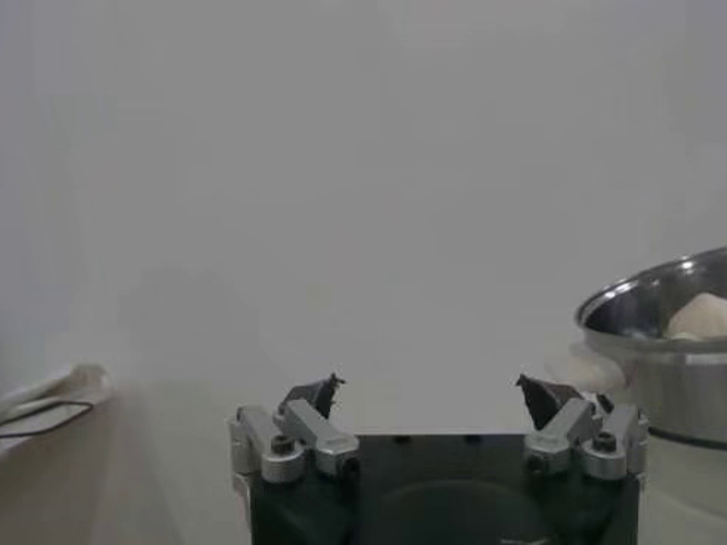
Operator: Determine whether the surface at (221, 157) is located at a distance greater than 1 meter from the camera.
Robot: no
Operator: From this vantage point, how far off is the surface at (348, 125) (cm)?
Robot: 65.4 centimeters
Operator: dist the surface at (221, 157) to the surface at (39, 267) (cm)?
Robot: 30.9 centimeters
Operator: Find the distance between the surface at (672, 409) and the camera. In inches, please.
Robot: 12.1 inches
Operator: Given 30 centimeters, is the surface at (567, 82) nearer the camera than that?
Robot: no
